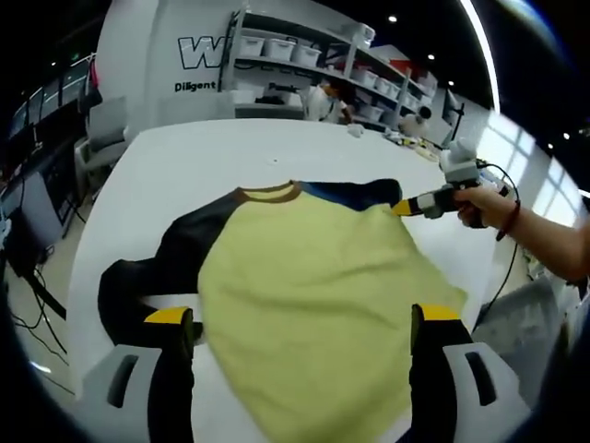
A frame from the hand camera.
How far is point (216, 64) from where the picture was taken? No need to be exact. 1.65 m
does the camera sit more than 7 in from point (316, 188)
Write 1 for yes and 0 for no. 1
